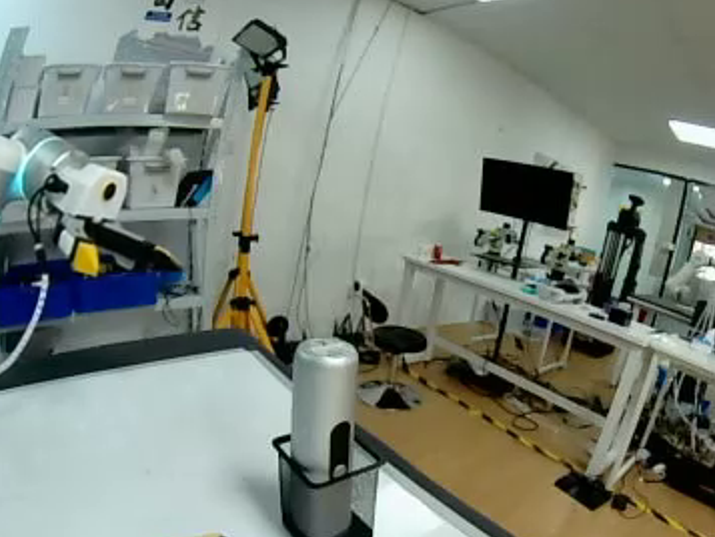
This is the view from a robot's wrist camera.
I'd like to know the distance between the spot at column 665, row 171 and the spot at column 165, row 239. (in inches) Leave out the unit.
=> 229.5
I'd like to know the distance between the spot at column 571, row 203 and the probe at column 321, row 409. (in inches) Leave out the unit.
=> 92.8
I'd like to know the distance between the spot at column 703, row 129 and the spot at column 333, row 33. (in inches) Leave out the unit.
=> 142.9
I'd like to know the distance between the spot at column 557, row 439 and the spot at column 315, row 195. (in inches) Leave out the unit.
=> 83.6
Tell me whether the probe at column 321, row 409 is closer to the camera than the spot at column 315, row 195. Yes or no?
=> yes
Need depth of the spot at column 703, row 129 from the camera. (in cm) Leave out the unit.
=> 311.5
